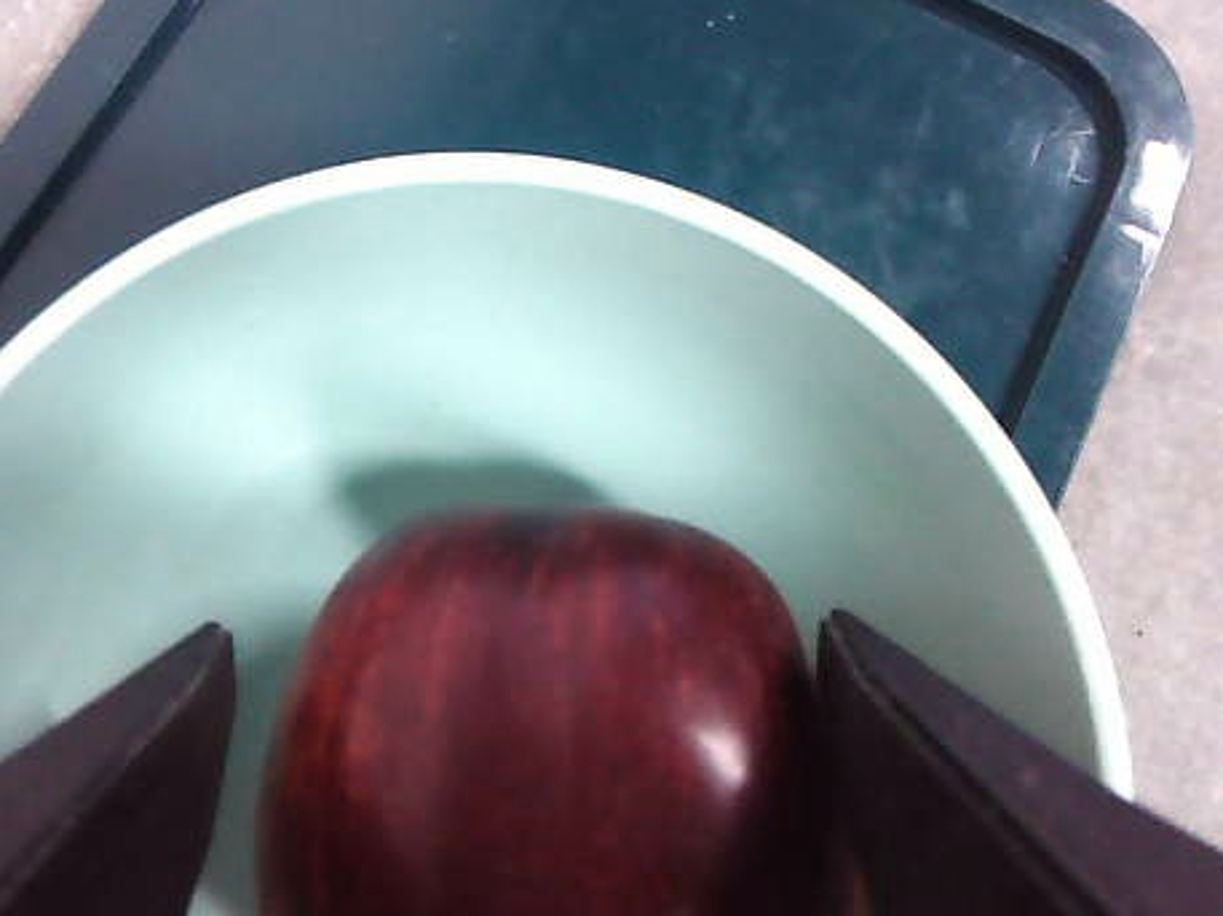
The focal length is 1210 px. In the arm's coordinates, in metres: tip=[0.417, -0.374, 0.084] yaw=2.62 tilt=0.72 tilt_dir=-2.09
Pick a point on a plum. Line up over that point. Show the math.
Plum: at (549, 748)
Going straight down, the gripper lands at: (541, 652)
Gap right in the image ≈ 0.000 m
Gap up in the image ≈ -0.010 m
Image right, in the arm's axes = (cos(yaw), sin(yaw)) = (cos(2.62), sin(2.62)) = (-0.867, 0.498)
Image up, in the arm's axes = (-sin(yaw), cos(yaw)) = (-0.498, -0.867)
Move = gap right × image right + gap up × image up = 0.000 × (-0.867, 0.498) + (-0.010) × (-0.498, -0.867) = (0.005, 0.009) m
Goal = tip + move = (0.417, -0.374) + (0.005, 0.009) = (0.422, -0.365) m
Length of the move = √(0.005² + 0.009²) = 0.010 m
Lined up before moving (within 0.02 m)? 0.010 < 0.02, so yes
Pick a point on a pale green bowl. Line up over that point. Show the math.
Pale green bowl: at (461, 333)
Going straight down, the gripper lands at: (541, 652)
Gap right in the image ≈ -0.010 m
Gap up in the image ≈ 0.044 m
Image right, in the arm's axes = (cos(yaw), sin(yaw)) = (cos(2.62), sin(2.62)) = (-0.867, 0.498)
Image up, in the arm's axes = (-sin(yaw), cos(yaw)) = (-0.498, -0.867)
Move = gap right × image right + gap up × image up = -0.010 × (-0.867, 0.498) + 0.044 × (-0.498, -0.867) = (-0.013, -0.043) m
Goal = tip + move = (0.417, -0.374) + (-0.013, -0.043) = (0.404, -0.417) m
Length of the move = √((-0.013)² + (-0.043)²) = 0.045 m
Lined up before moving (within 0.02 m)? 0.045 ≥ 0.02, so no
